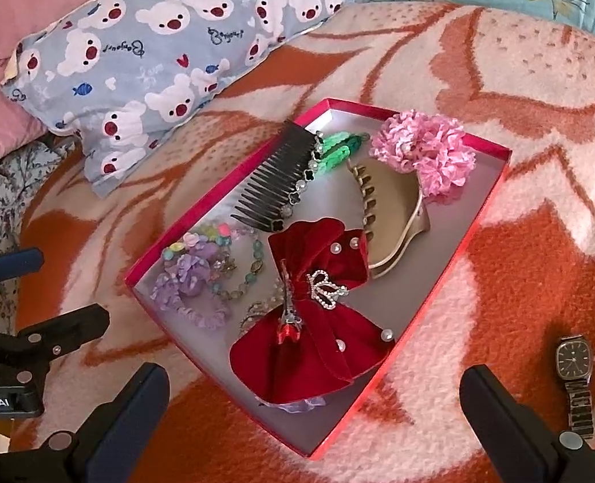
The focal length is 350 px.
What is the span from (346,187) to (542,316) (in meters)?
0.197

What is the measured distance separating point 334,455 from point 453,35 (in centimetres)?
51.1

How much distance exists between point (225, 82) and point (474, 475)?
0.567 metres

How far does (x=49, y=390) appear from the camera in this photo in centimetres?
22.1

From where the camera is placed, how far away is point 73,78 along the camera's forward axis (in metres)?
0.379

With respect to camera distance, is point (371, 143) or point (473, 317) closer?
point (473, 317)

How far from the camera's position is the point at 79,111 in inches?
15.65

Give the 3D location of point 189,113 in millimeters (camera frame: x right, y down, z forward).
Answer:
(-161, -192, 486)

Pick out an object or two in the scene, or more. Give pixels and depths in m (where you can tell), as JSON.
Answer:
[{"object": "wristwatch", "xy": [575, 376], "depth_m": 0.166}, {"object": "pink flower", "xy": [425, 153], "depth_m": 0.276}, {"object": "shallow red box", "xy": [444, 263]}, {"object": "red velvet bow", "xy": [310, 330], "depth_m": 0.179}]

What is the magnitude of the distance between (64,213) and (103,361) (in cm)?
31.1

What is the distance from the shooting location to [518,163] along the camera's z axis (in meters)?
0.282

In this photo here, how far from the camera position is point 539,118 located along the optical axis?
0.299 metres

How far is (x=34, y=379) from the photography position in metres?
0.100

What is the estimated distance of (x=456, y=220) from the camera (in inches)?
10.11

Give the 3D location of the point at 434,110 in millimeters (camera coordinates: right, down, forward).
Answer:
(150, -148, 350)

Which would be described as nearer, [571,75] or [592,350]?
[592,350]

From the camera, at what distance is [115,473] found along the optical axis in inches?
2.58
